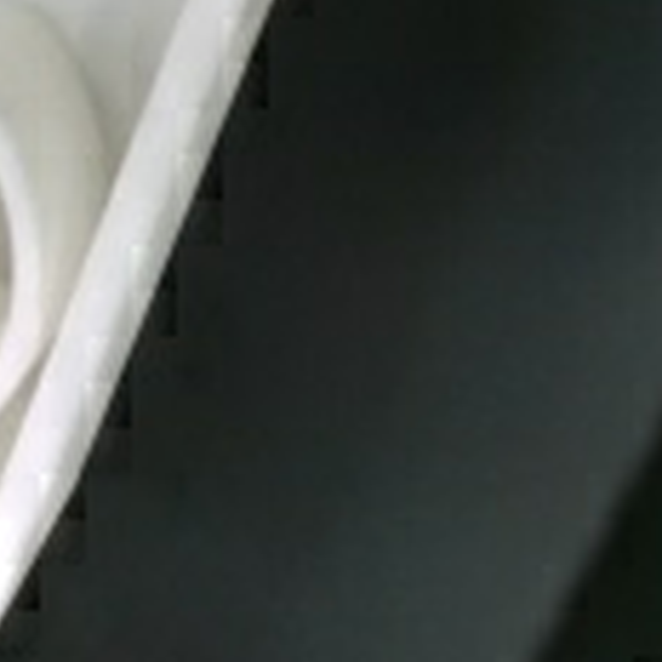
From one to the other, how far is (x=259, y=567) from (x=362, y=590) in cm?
1.9

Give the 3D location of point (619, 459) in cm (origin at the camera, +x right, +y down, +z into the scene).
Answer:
(4.8, 1.2, 15.2)

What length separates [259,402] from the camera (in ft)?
0.524

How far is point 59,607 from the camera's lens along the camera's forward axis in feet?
0.570

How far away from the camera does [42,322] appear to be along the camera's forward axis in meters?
0.137

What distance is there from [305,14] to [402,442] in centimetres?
4.5

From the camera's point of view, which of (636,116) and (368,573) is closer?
(636,116)

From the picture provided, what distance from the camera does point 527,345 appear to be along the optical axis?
151mm

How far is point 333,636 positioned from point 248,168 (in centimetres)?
5.1

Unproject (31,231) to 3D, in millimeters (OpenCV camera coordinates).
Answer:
(-44, -8, 132)

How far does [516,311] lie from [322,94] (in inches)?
1.50

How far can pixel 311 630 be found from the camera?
16.7 cm

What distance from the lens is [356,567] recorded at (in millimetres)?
163

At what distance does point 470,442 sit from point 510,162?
0.028 metres

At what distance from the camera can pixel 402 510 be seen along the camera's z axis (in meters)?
0.160

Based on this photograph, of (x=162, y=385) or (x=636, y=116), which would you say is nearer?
(x=636, y=116)

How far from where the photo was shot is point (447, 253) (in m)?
0.150

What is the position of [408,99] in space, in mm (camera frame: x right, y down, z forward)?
(12, -21, 146)

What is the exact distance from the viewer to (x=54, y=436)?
130 millimetres

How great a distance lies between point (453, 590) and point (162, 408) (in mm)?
55
